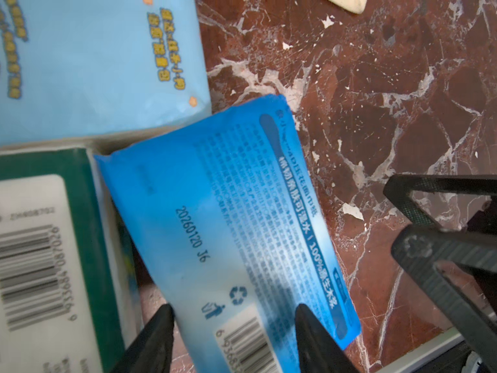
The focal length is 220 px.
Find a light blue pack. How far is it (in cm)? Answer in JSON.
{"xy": [43, 70], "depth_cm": 7.6}
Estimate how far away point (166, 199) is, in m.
0.082
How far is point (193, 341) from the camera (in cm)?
8.8
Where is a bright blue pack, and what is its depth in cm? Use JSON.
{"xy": [211, 187], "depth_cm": 8.5}
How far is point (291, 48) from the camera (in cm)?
17.8
